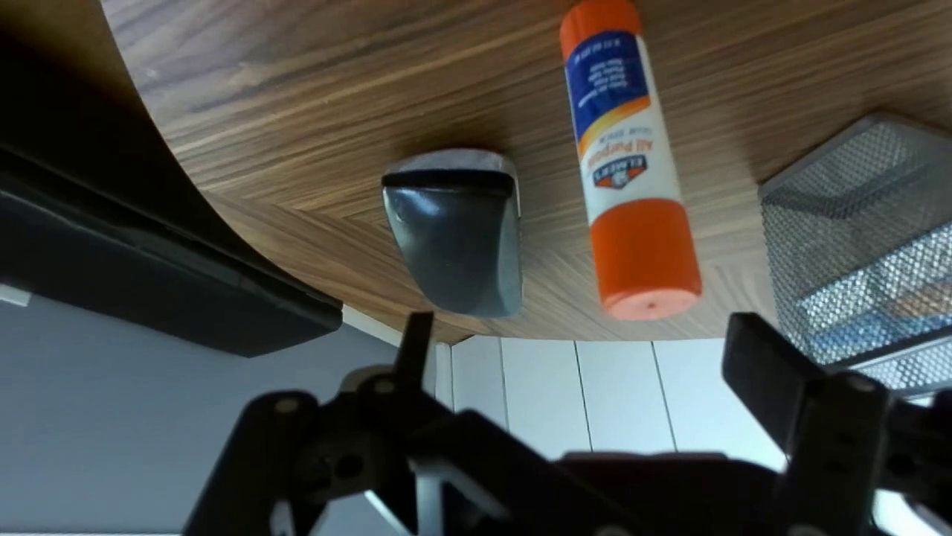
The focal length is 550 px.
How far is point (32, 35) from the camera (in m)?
1.230
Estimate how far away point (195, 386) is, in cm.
192.8
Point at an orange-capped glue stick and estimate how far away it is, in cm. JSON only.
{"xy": [628, 149], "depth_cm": 16.2}
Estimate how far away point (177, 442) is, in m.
1.823
